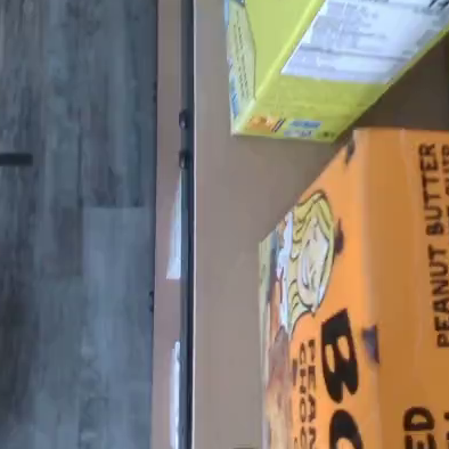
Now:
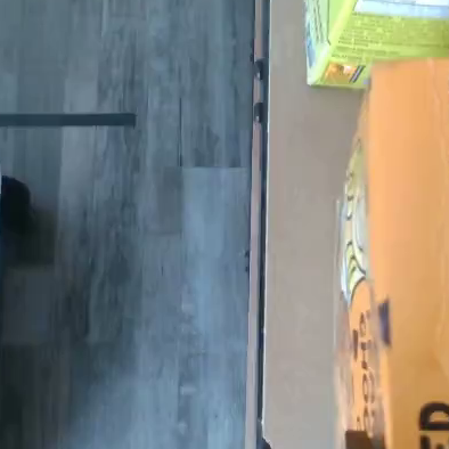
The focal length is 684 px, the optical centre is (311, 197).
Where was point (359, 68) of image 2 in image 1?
[280, 121]
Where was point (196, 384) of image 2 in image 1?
[97, 429]
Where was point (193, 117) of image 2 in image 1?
[93, 157]
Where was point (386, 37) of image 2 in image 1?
[307, 95]
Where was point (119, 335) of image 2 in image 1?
[13, 383]
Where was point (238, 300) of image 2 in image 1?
[141, 341]
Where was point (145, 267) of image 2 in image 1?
[42, 311]
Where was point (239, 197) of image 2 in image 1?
[142, 237]
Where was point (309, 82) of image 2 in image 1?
[233, 131]
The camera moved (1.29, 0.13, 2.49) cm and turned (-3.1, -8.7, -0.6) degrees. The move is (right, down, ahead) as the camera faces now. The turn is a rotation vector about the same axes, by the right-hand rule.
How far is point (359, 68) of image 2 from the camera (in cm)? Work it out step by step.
Same point in image 1: (280, 121)
Lens distortion: small
Without the rotation = (280, 121) rotated by (3.1, 8.7, 0.6) degrees = (385, 83)
Disparity in x = 385 - 359 = 26 px
Pixels from centre = 385 - 311 = 74 px
Depth = (focal length × move right - pixels from centre × move ahead) / disparity = (684 × 1.29 - 74 × 2.49) / 26 = (882.36 - 184.26) / 26 = 698.1 / 26 = 26.9 cm
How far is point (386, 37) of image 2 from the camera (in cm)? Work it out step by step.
Same point in image 1: (307, 95)
Lens distortion: small
Without the rotation = (307, 95) rotated by (3.1, 8.7, 0.6) degrees = (413, 56)
Disparity in x = 413 - 386 = 27 px
Pixels from centre = 413 - 311 = 102 px
Depth = (focal length × move right - pixels from centre × move ahead) / disparity = (684 × 1.29 - 102 × 2.49) / 27 = (882.36 - 253.98) / 27 = 628.38 / 27 = 23.3 cm
